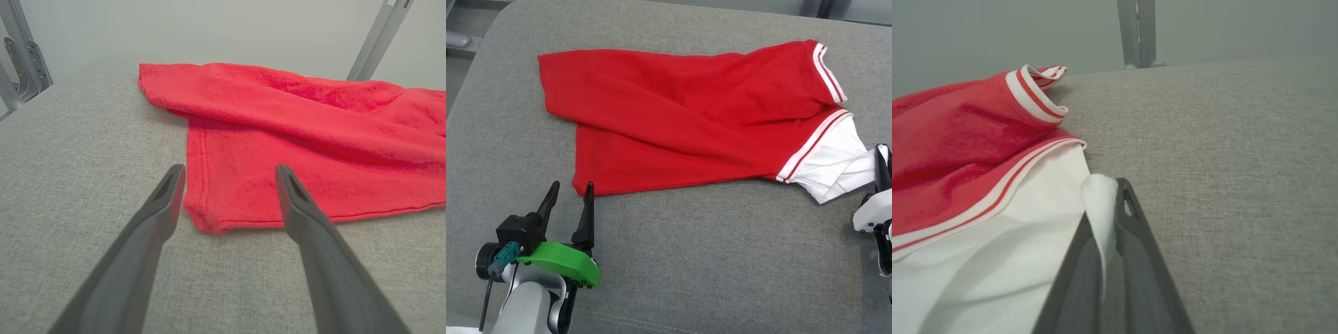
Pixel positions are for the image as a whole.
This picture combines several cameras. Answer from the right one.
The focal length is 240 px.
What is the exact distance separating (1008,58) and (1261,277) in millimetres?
644

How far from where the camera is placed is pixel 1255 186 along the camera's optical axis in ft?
0.426

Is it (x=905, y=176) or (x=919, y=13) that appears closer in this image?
(x=905, y=176)

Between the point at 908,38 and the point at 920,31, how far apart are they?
0.148ft

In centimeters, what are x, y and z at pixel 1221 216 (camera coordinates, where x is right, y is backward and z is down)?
(5.2, -12.0, 2.4)

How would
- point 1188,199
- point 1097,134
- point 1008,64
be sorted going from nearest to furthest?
1. point 1188,199
2. point 1097,134
3. point 1008,64

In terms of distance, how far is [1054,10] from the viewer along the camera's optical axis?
1.597ft

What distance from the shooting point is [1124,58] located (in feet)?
1.815

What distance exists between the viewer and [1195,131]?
166 millimetres

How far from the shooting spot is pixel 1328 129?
0.153 metres

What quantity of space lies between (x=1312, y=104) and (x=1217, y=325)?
169mm

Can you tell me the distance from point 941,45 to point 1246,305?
0.745 metres

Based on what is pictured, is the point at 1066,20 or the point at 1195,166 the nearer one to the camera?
the point at 1195,166

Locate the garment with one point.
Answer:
(1099,207)

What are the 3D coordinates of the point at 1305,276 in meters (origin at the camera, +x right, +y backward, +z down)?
(0.077, -0.098, 0.044)

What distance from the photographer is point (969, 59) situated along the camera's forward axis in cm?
57.3

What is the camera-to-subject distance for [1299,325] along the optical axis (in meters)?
0.087

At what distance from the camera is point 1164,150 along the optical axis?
15.7 centimetres
